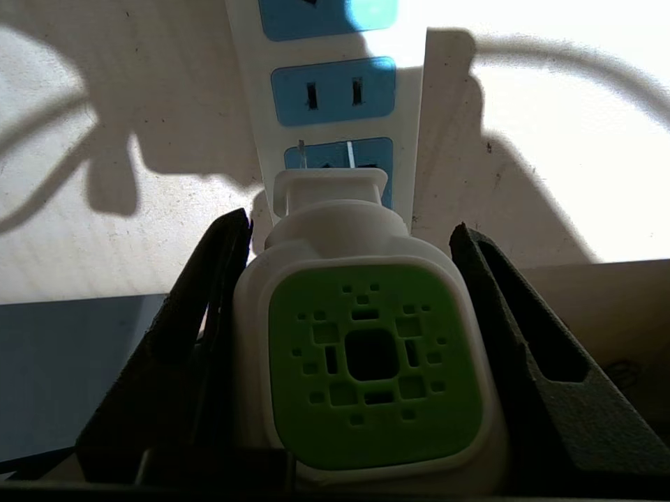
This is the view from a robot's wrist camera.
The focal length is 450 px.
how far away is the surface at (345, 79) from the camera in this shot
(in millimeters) 129 mm.
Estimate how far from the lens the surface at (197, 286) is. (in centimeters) It's roughly 9.4 cm from the lens.
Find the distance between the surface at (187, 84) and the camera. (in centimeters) It's roughly 14.6 cm from the lens.
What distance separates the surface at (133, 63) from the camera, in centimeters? Looks like 14.0 cm.
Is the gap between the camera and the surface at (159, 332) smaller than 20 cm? Yep.
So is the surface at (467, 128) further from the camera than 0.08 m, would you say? Yep.
